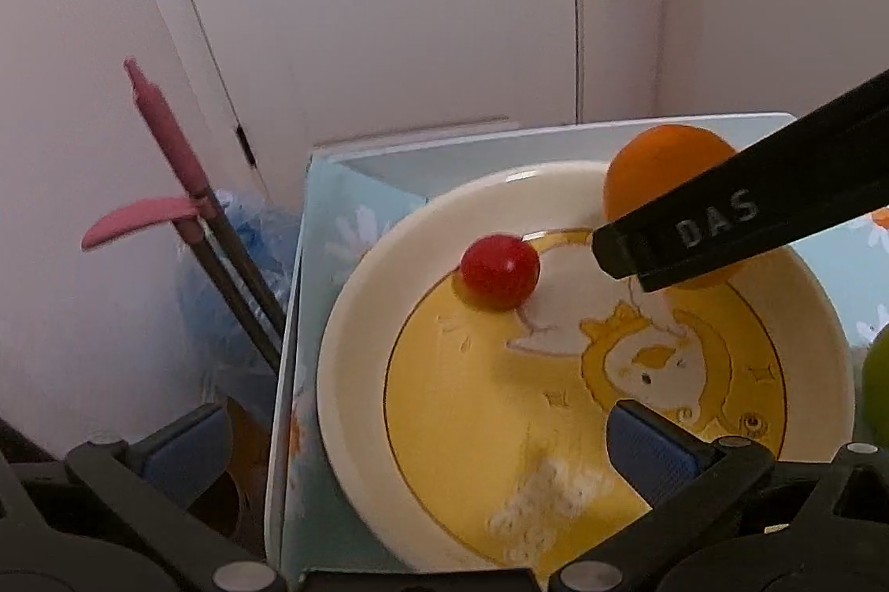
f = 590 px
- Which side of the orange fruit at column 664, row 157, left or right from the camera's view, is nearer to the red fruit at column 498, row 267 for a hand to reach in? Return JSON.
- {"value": "left"}
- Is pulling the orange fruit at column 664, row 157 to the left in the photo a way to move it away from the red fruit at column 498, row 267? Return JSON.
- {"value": "no"}
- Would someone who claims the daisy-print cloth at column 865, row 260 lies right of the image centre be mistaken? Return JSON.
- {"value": "no"}
